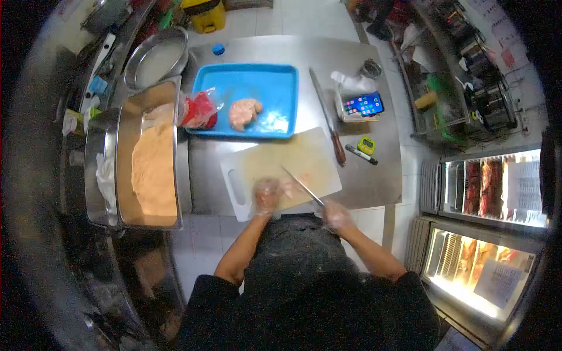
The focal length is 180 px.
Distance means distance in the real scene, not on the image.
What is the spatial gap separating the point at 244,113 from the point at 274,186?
26.8 cm

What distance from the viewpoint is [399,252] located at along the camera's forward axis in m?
1.349

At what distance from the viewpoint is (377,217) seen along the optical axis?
1328 mm

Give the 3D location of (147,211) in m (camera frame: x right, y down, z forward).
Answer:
(-0.525, 0.153, 0.573)

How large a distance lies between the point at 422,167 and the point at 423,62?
3.618 ft

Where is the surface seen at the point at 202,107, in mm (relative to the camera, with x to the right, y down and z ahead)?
(-230, -199, 485)

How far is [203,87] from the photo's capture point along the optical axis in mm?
590

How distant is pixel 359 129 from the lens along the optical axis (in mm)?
659

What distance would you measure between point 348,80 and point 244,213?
596 millimetres

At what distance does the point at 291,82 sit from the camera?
23.97 inches

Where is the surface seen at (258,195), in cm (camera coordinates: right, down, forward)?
(-6.0, 6.8, 55.6)

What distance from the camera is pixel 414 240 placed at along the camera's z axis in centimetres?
122.1

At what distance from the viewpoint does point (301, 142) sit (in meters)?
0.606

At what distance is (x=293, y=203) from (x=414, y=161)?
1.509 meters

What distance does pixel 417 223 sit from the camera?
1.238 meters

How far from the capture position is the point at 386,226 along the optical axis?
1.334 m
